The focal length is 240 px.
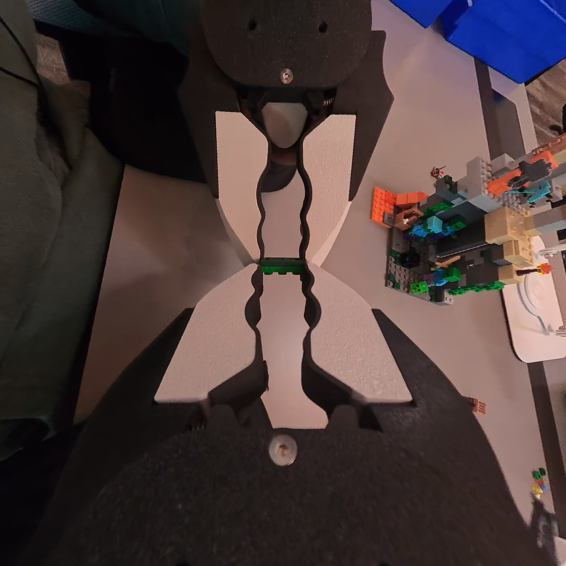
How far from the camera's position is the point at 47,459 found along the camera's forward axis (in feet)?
0.46

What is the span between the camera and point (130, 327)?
0.18 m

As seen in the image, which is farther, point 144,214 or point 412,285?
point 412,285

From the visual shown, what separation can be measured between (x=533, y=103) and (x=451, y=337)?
12.381 feet

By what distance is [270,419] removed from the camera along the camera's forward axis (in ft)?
0.69

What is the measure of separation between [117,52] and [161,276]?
191 mm

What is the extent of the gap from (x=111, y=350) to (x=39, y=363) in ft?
0.13

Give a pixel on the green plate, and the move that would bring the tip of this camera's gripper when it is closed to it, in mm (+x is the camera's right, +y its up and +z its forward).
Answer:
(282, 269), offset (0, -1, -12)

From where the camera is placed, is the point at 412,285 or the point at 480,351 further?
the point at 480,351

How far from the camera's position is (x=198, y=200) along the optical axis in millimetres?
222

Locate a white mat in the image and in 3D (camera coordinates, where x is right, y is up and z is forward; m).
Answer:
[536, 337], at (0.411, -0.088, 0.386)

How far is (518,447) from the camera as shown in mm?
326

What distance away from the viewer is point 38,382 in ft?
0.46

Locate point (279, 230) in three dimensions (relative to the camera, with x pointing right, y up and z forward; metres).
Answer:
(-0.004, 0.055, 0.249)

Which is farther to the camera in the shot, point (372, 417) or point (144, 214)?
point (144, 214)

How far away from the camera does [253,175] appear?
12.5 cm

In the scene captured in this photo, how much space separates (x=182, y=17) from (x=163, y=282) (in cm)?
18.2

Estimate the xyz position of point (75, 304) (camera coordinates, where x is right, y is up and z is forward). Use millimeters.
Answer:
(-143, -15, 163)

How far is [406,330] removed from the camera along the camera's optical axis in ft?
0.95
